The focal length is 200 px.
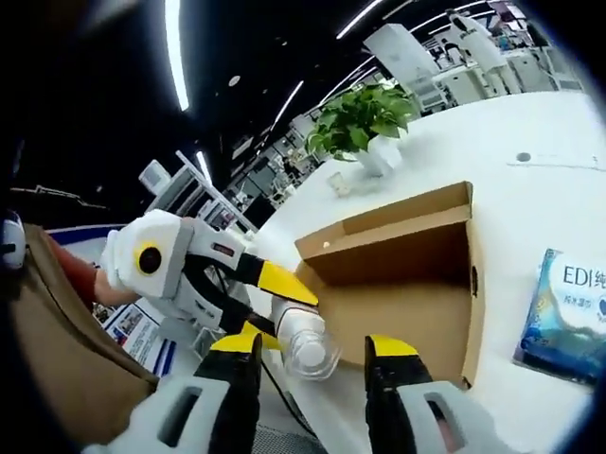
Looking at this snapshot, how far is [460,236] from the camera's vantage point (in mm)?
176

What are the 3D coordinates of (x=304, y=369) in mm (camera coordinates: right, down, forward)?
(-5, 66, 90)

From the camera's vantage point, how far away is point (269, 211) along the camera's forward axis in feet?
8.850

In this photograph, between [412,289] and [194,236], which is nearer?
[194,236]

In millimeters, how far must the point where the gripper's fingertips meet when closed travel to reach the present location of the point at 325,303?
256

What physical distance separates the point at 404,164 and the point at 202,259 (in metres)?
0.632

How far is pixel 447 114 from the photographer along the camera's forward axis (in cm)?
60.3

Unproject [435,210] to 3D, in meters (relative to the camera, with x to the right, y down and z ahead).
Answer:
(0.220, -0.060, 0.312)

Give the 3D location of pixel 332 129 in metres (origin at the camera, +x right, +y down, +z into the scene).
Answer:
(0.059, -0.354, 0.544)

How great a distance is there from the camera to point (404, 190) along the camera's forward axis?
462mm

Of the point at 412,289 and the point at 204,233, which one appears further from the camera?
the point at 412,289

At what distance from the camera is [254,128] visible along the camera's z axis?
4.479 metres

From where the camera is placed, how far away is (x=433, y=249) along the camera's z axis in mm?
212

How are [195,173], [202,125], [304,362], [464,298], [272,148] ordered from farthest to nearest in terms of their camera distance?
[272,148]
[202,125]
[195,173]
[464,298]
[304,362]

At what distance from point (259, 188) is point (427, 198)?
18.857 feet

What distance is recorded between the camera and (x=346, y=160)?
716mm

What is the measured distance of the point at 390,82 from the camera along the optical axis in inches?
143.77

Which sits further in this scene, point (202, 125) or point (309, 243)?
point (202, 125)

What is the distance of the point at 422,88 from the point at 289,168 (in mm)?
4081

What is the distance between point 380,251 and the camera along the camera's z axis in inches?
10.46

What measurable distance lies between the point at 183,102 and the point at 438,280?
2.887 m

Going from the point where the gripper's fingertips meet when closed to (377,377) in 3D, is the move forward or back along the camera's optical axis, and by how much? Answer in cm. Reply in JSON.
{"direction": "back", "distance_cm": 6.3}

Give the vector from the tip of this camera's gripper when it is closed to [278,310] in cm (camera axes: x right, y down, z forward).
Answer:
(-3.6, -0.8, 0.8)

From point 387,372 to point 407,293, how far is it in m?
0.220

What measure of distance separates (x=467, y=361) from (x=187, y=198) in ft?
11.453

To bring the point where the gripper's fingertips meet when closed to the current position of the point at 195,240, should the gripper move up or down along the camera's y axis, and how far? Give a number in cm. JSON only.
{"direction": "up", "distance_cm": 5.8}

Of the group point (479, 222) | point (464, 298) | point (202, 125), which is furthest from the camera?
point (202, 125)
